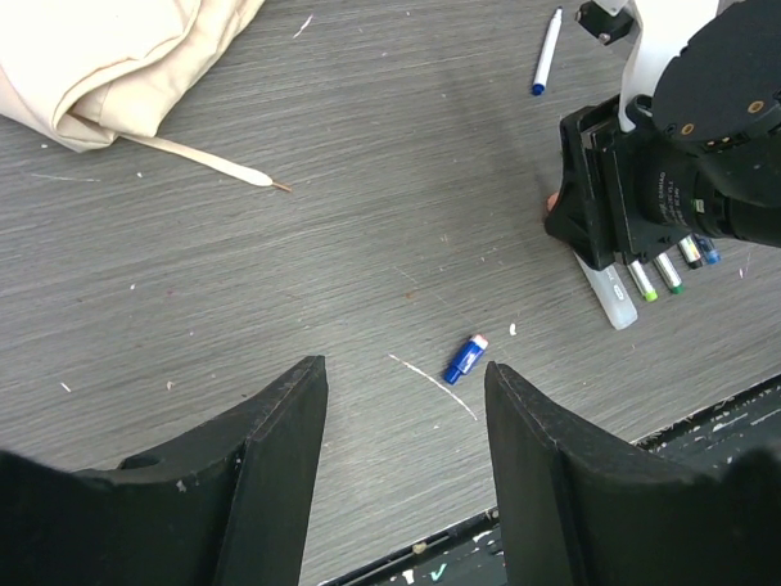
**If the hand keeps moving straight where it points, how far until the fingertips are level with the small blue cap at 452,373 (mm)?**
Roughly 108 millimetres.

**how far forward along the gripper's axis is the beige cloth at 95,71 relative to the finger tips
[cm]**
Around 19 centimetres to go.

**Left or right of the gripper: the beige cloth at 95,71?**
Left for the beige cloth at 95,71.

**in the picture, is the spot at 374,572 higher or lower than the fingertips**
In the picture, the spot at 374,572 appears lower than the fingertips.

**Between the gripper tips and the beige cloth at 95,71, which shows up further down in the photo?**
The gripper tips are further down in the photo.

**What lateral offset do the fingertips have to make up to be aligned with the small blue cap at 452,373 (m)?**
0.03 metres right to line up with the small blue cap at 452,373.

